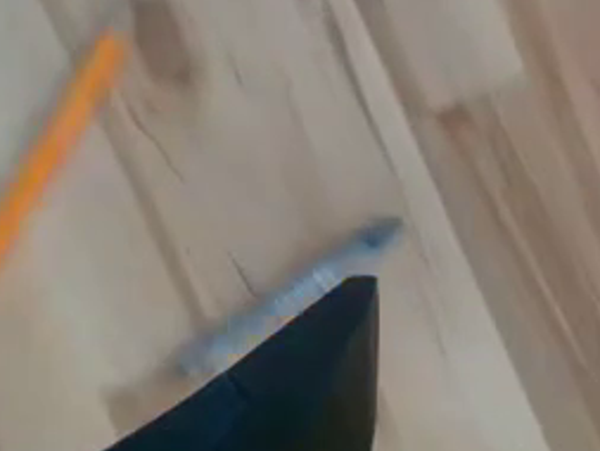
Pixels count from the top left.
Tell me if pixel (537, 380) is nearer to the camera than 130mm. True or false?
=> false
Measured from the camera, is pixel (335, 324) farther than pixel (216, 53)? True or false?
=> false
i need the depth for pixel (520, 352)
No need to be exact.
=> About 256mm from the camera.
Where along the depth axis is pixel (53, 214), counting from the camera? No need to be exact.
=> 275mm or so.
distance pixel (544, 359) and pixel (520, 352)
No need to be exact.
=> That's roughly 9mm.
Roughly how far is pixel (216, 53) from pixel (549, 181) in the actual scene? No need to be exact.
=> It's about 120mm.
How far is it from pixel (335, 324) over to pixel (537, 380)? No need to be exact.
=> Estimated: 188mm.
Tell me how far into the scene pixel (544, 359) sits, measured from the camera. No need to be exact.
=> The camera is 256mm from pixel (544, 359).
